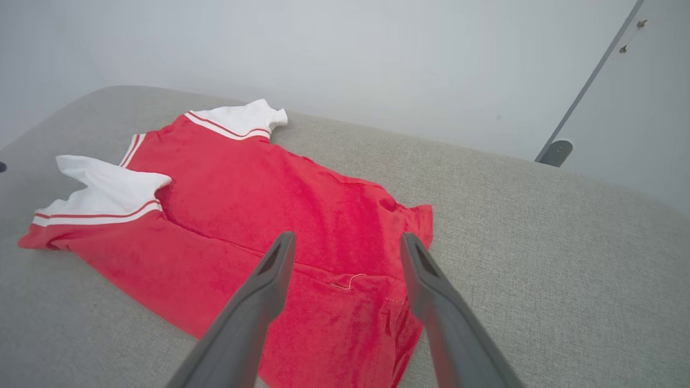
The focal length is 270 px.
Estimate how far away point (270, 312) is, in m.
0.080
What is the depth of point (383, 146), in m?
0.378
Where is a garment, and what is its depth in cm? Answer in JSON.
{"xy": [242, 199], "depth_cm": 30.5}
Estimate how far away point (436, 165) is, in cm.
35.1
